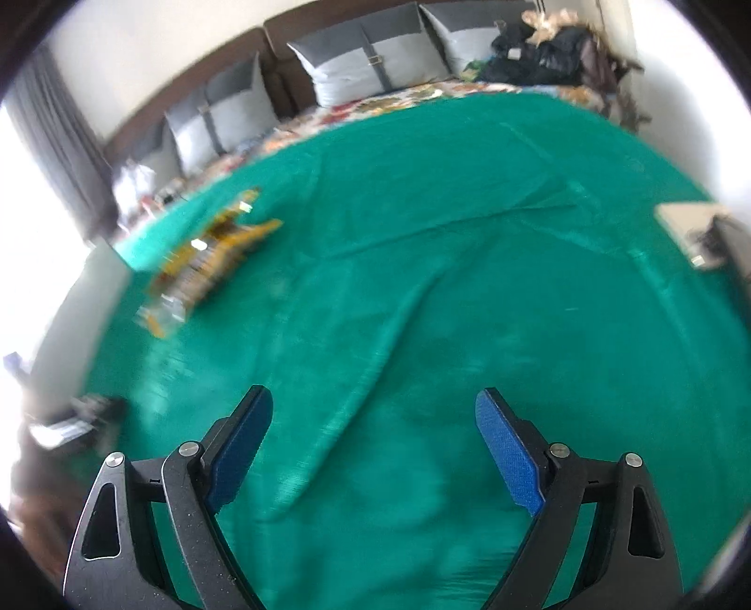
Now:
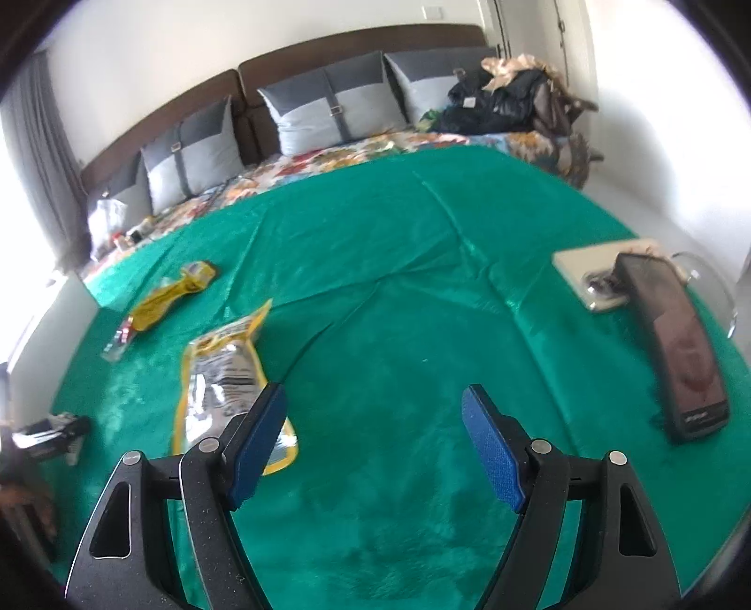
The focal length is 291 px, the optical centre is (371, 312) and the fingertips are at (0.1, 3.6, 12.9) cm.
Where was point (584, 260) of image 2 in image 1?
[685, 216]
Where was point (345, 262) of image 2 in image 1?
[442, 197]
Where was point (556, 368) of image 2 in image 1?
[687, 324]
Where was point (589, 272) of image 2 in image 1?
[690, 230]
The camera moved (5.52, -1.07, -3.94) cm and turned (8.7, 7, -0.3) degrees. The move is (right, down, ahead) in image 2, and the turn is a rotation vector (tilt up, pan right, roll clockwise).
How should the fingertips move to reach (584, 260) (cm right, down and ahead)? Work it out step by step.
In image 1: (685, 216)
Lens distortion: too large to triangulate
Depth ≈ 20.3 cm
Right of the camera ≈ 18.8 cm
Down from the camera ≈ -4.5 cm
Offset = (right, down, depth) − fingertips = (18.8, -4.5, 20.3) − (0.1, 3.6, 12.9) = (18.7, -8.1, 7.4) cm
Would the fingertips close on that exact spot? no
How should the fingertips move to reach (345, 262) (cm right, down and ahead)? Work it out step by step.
In image 1: (442, 197)
Lens distortion: too large to triangulate
Depth ≈ 27.8 cm
Right of the camera = (x − centre x) × depth / focal length = (345 − 371) × 27.8 / 291 = -2.5 cm
Down from the camera = (y − centre y) × depth / focal length = (262 − 312) × 27.8 / 291 = -4.8 cm
Offset = (right, down, depth) − fingertips = (-2.5, -4.8, 27.8) − (0.1, 3.6, 12.9) = (-2.6, -8.4, 14.9) cm
Would the fingertips close on that exact spot? no
